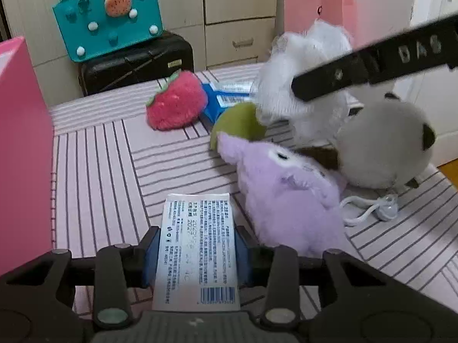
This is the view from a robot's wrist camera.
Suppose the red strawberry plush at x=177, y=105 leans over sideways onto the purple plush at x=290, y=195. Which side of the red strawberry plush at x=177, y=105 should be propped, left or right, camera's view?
right
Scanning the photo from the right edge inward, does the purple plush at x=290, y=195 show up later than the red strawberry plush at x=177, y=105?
no
